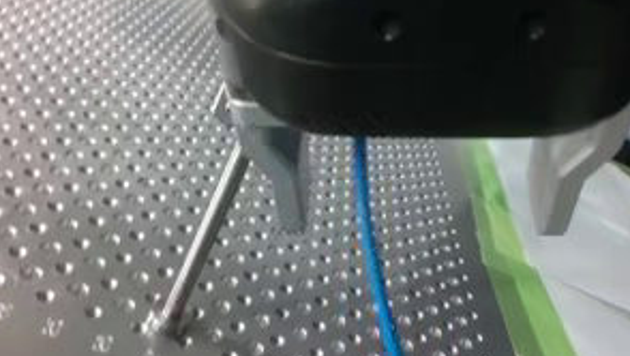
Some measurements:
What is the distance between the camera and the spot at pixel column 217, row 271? I'd estimate 33.5 centimetres.
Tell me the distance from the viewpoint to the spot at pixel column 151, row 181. Around 38.2 centimetres.
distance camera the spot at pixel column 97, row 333 It's 27.3 centimetres away.
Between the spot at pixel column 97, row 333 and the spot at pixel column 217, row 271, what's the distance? Somewhere around 7.5 centimetres.
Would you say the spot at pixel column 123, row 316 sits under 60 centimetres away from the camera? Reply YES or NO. YES
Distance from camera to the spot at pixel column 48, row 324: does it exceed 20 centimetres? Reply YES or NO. YES
